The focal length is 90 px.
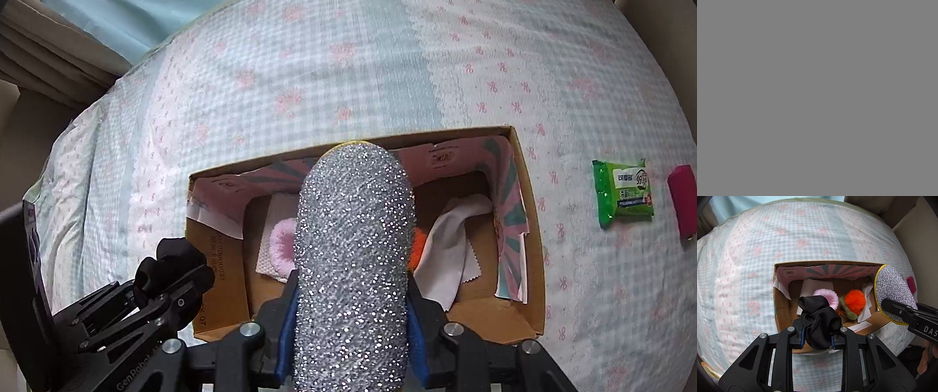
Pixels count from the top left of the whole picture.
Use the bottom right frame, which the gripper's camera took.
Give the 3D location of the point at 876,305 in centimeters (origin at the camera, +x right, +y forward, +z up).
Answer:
(21.6, 29.1, -6.2)

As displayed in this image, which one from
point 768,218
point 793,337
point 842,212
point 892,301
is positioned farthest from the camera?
point 842,212

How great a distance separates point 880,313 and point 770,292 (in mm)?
351

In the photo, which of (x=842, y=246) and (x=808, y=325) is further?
(x=842, y=246)

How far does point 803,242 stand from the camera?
0.980 ft

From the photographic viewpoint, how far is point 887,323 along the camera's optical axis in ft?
0.60

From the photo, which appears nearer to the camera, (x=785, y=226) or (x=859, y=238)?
(x=785, y=226)

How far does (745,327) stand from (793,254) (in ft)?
0.95

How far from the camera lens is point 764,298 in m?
0.24

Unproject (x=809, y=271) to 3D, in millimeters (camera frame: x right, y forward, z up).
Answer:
(-19, 205, 39)

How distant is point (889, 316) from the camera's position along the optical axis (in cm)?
11.2

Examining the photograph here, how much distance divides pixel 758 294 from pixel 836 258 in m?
0.28

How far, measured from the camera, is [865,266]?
0.697ft

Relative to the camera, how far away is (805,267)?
0.18 m

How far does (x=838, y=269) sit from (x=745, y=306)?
0.30 m

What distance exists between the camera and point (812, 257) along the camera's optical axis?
0.957 feet

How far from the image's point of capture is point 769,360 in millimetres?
54

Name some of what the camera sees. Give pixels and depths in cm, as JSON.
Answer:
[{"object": "bed", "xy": [742, 271], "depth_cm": 24.0}, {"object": "open cardboard box", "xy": [781, 310], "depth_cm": 17.0}]
